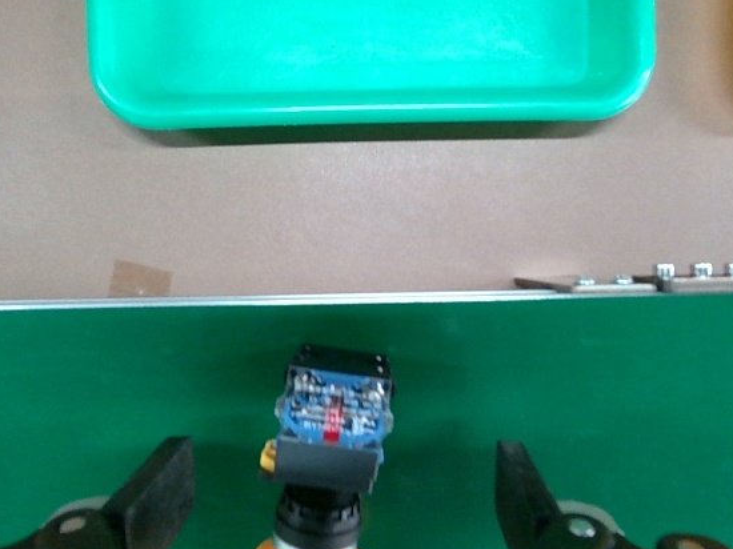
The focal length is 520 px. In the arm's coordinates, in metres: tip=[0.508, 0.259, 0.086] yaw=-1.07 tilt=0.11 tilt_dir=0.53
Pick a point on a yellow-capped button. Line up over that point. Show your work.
Yellow-capped button: at (333, 411)
Where the gripper would land: (349, 453)
Offset right in the picture ≈ -0.003 m
Offset up in the picture ≈ 0.018 m
Picture right, in the arm's axes = (cos(yaw), sin(yaw)) = (cos(-1.07), sin(-1.07)) = (0.480, -0.877)
Picture up, in the arm's axes = (-sin(yaw), cos(yaw)) = (0.877, 0.480)
Move = offset right × picture right + offset up × picture up = -0.003 × (0.480, -0.877) + 0.018 × (0.877, 0.480) = (0.014, 0.011) m
Target = tip + move = (0.508, 0.259) + (0.014, 0.011) = (0.522, 0.270) m
Length of the move = √(0.014² + 0.011²) = 0.018 m
Lined up to begin with (within 0.02 m)? 0.018 < 0.02, so yes
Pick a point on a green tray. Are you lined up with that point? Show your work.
Green tray: at (353, 111)
Where the gripper would land: (349, 453)
Offset right in the picture ≈ 0.000 m
Offset up in the picture ≈ 0.128 m
Picture right, in the arm's axes = (cos(yaw), sin(yaw)) = (cos(-1.07), sin(-1.07)) = (0.480, -0.877)
Picture up, in the arm's axes = (-sin(yaw), cos(yaw)) = (0.877, 0.480)
Move = offset right × picture right + offset up × picture up = 0.000 × (0.480, -0.877) + 0.128 × (0.877, 0.480) = (0.112, 0.061) m
Target = tip + move = (0.508, 0.259) + (0.112, 0.061) = (0.620, 0.320) m
Length of the move = √(0.112² + 0.061²) = 0.128 m
Lined up (within 0.02 m)? 0.128 ≥ 0.02, so no
